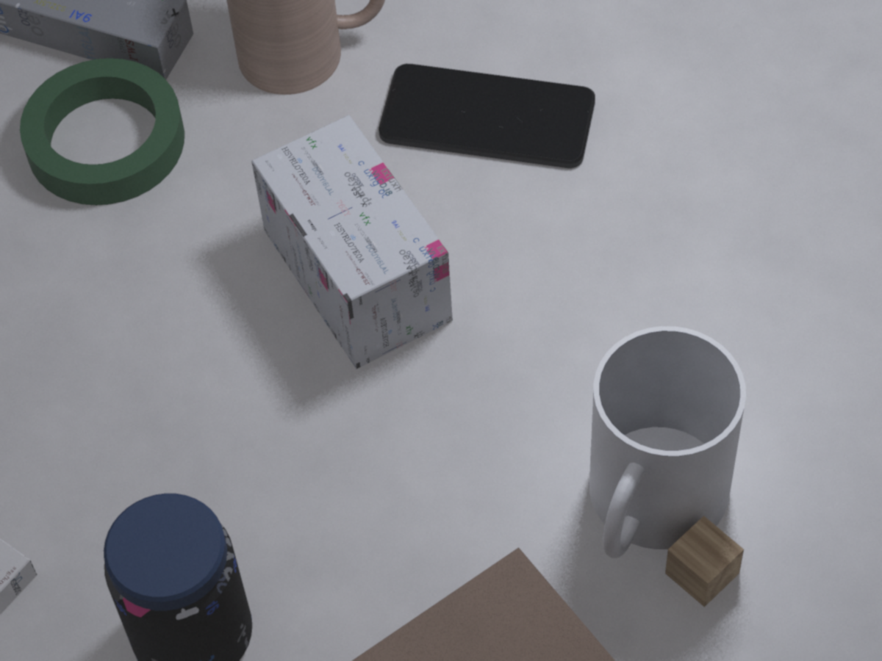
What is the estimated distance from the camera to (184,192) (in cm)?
138.6

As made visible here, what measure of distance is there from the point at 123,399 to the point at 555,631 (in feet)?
1.067

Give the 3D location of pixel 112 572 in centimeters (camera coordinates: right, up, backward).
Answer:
(-17.6, -13.0, -110.5)

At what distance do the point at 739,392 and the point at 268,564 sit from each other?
11.79 inches

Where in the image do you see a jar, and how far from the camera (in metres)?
(176,582), 1.101 metres

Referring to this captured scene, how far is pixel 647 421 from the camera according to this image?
1262 mm

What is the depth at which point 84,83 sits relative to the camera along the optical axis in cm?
141.5

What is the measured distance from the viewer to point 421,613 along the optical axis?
1.168 metres

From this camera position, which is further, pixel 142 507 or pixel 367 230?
pixel 367 230

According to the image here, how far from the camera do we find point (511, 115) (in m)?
1.401

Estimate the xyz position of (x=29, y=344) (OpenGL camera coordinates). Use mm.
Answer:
(-265, -9, -1324)

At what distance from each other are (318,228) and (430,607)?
0.252m

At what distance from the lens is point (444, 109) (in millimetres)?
1406

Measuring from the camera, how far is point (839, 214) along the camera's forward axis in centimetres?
135.5

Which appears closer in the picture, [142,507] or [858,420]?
[142,507]

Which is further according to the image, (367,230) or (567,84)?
(567,84)

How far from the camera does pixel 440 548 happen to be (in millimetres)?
1233

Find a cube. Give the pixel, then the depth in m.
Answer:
(704,561), 1.187 m

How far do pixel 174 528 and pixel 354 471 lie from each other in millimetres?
173
